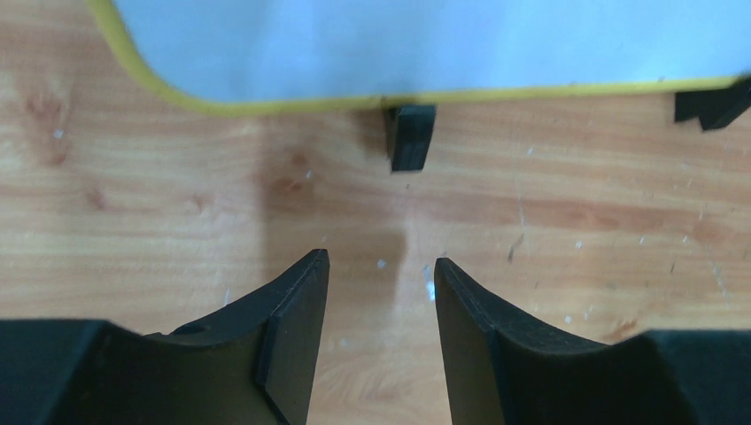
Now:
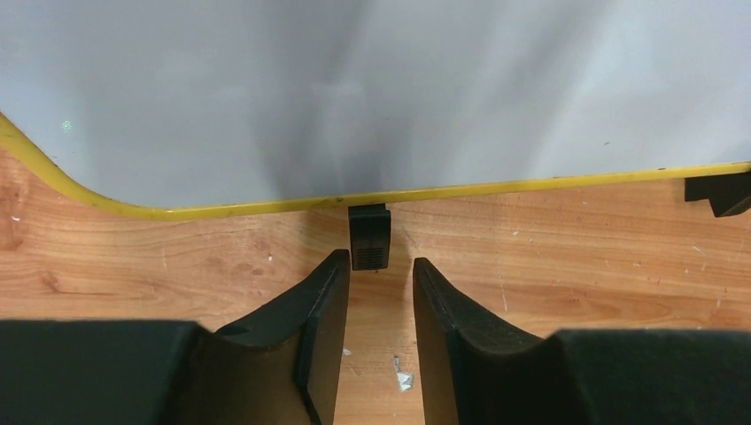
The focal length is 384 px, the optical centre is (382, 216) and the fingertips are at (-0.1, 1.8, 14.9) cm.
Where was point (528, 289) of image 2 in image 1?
[542, 203]
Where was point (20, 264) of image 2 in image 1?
[65, 180]
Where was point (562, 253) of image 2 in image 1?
[571, 169]
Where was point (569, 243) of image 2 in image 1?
[576, 160]
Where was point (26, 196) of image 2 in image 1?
[67, 111]
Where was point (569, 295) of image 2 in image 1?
[577, 209]
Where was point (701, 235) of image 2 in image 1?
[687, 153]
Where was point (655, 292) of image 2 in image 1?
[650, 206]
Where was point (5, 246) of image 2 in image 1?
[49, 161]
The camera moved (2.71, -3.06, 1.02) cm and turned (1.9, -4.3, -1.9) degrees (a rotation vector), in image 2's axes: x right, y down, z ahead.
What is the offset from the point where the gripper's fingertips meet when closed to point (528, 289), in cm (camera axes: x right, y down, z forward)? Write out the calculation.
Match in image 1: (542, 203)
Lens distortion: small
Corrected for the turn = (542, 203) rotated by (-1.9, 4.3, 1.9) degrees = (577, 221)
Disparity in y = 221 − 289 = -68 px
Pixels from centre = 221 − 216 = 5 px
Depth = (focal length × move down − pixels from centre × move ahead) / disparity = (384 × (-3.06) − 5 × 1.02) / (-68) = (-1175.04 − 5.1) / (-68) = -1180.14 / (-68) = 17.4 cm
Right of the camera = (x − centre x) × depth / focal length = (528 − 382) × 17.4 / 384 = 6.6 cm
Down from the camera = (y − centre y) × depth / focal length = (289 − 216) × 17.4 / 384 = 3.3 cm
Offset = (right, down, depth) − fingertips = (6.6, 3.3, 17.4) − (-0.1, 1.8, 14.9) = (6.7, 1.5, 2.5) cm
Would closing now pinch that exact spot? no
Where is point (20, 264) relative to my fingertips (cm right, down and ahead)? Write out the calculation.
Match in image 1: (65, 180)
Lens distortion: small
Corrected for the turn = (65, 180) rotated by (-1.9, 4.3, 1.9) degrees = (113, 185)
Disparity in x = 113 − 20 = 93 px
Pixels from centre = 113 − 382 = -269 px
Depth = (focal length × move right − pixels from centre × move ahead) / disparity = (384 × 2.71 − (-269) × 1.02) / 93 = (1040.64 − (-274.38)) / 93 = 1315.02 / 93 = 14.1 cm
Right of the camera ≈ -13.5 cm
Down from the camera ≈ 1.8 cm
Offset = (right, down, depth) − fingertips = (-13.5, 1.8, 14.1) − (-0.1, 1.8, 14.9) = (-13.4, 0.0, -0.8) cm
Would closing now pinch that exact spot? no
